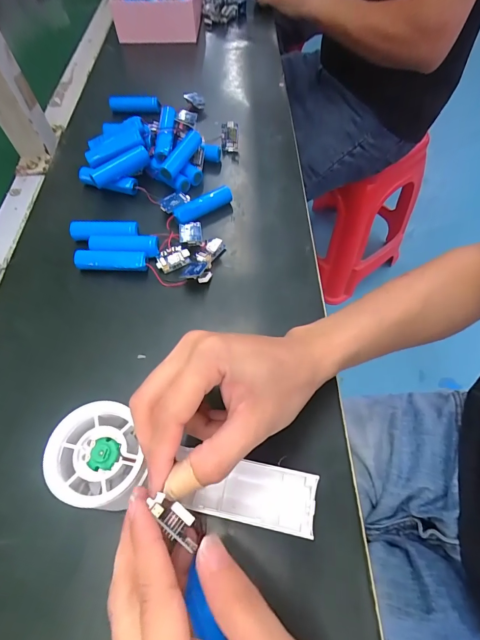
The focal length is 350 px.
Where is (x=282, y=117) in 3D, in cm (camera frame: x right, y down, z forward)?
(5.6, -26.7, 46.3)

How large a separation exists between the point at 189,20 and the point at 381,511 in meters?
0.736

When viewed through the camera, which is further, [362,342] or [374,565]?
[374,565]

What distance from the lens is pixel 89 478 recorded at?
20.5cm

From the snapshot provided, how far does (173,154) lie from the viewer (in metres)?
0.388

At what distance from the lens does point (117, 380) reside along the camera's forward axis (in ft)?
0.940

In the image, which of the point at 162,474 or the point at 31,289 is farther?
the point at 31,289

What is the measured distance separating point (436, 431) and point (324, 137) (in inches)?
23.53

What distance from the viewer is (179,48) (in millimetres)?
614

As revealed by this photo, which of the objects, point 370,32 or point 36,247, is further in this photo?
point 370,32

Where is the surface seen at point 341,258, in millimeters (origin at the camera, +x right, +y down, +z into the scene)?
(301, -183, 1045)

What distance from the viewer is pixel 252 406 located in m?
0.196

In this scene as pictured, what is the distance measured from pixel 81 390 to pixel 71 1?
2.954ft

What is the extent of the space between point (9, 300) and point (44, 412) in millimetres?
121

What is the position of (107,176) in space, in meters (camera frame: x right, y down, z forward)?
(-0.140, -0.152, 0.372)

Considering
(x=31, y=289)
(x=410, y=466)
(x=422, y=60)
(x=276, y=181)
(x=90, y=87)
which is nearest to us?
(x=31, y=289)

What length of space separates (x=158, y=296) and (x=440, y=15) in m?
0.616

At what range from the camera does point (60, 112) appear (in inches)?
18.91

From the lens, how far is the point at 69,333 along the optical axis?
0.308m

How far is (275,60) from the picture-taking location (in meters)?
0.579

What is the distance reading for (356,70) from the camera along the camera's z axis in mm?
698

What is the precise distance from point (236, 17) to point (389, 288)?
24.32 inches

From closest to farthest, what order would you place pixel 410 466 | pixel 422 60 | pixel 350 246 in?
pixel 410 466 → pixel 422 60 → pixel 350 246
